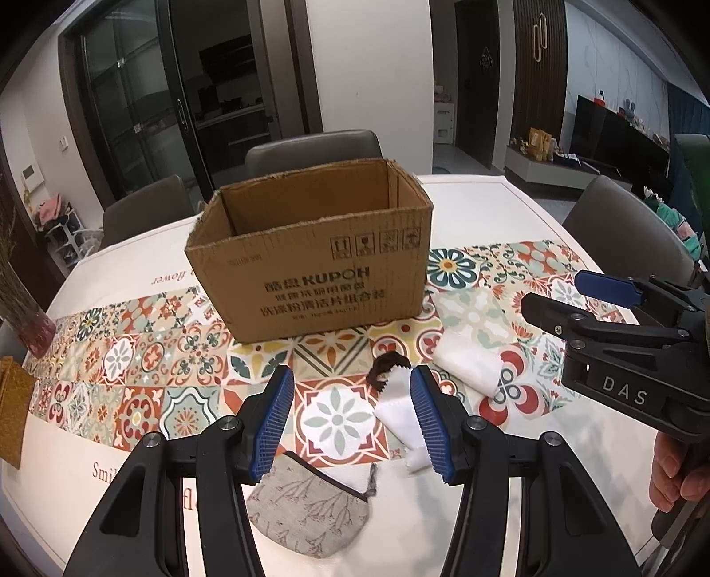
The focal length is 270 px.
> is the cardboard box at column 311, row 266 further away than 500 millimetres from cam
No
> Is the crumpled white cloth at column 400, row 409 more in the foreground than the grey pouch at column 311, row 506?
No
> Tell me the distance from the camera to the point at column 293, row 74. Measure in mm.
1025 millimetres from the camera.
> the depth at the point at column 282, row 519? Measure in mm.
About 173 millimetres from the camera.
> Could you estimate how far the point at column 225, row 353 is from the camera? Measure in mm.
Close to 320 millimetres.
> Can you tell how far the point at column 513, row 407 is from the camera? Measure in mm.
About 238 millimetres from the camera.
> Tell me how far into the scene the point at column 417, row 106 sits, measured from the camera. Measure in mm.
The camera is 1125 millimetres from the point at column 417, row 106.
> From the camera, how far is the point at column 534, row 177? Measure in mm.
Roughly 1773 millimetres from the viewpoint.
